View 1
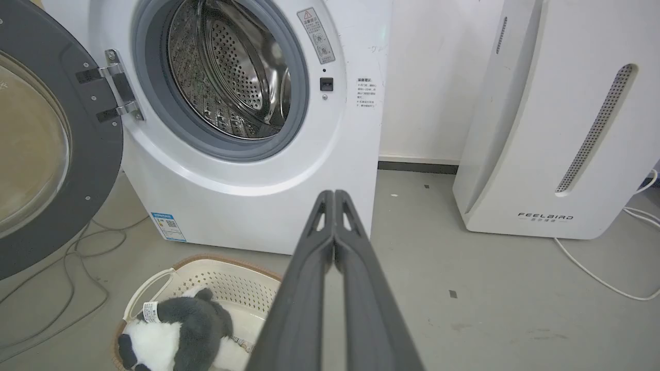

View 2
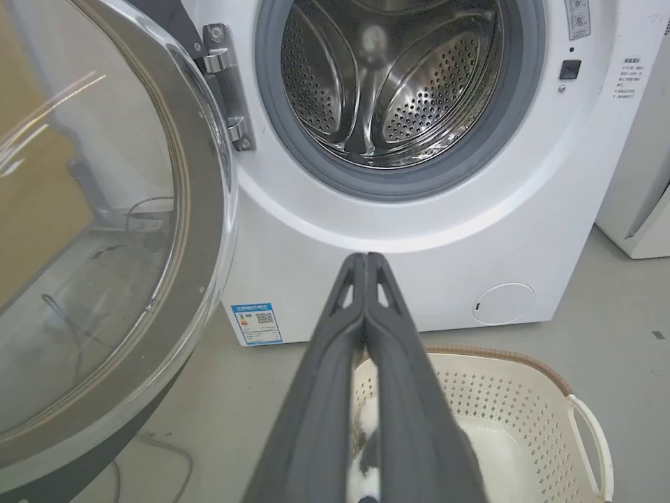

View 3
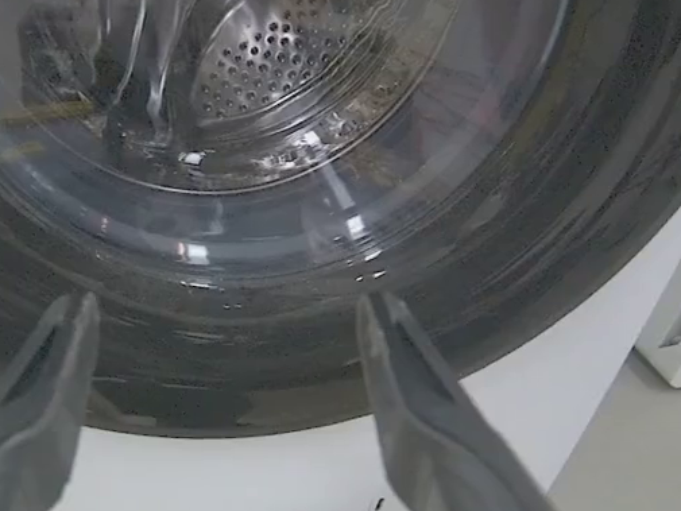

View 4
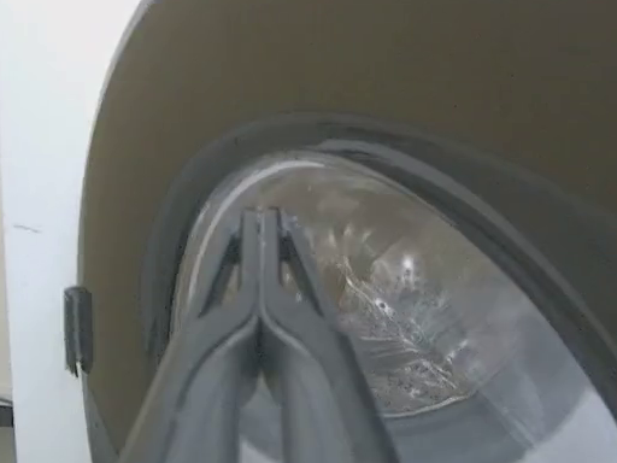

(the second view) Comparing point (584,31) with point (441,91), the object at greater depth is point (441,91).
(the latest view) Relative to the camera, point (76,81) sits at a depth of 39.6 cm.
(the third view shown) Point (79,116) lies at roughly 34.6 cm from the camera.
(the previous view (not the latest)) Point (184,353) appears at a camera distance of 35.8 cm.
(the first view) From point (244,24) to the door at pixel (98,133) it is 49.3 cm.
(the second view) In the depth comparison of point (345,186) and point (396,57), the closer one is point (345,186).
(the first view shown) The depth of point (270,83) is 81.9 cm.
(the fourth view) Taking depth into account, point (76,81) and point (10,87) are 4.6 cm apart.
